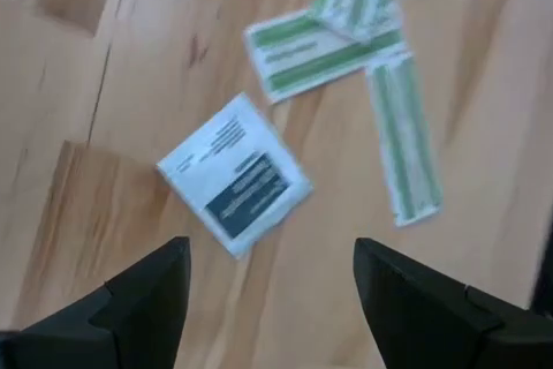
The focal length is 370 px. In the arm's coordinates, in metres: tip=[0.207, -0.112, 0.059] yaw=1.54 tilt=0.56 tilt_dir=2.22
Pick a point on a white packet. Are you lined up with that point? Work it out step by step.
White packet: at (235, 189)
Where the gripper would land: (208, 236)
Offset right in the image ≈ 0.012 m
Offset up in the image ≈ 0.020 m
Image right, in the arm's axes = (cos(yaw), sin(yaw)) = (cos(1.54), sin(1.54)) = (0.031, 1.000)
Image up, in the arm's axes = (-sin(yaw), cos(yaw)) = (-1.000, 0.031)
Move = offset right × image right + offset up × image up = 0.012 × (0.031, 1.000) + 0.020 × (-1.000, 0.031) = (-0.020, 0.013) m
Target = tip + move = (0.207, -0.112) + (-0.020, 0.013) = (0.187, -0.099) m
Length of the move = √((-0.020)² + 0.013²) = 0.024 m
Lined up (within 0.02 m)? 0.024 ≥ 0.02, so no
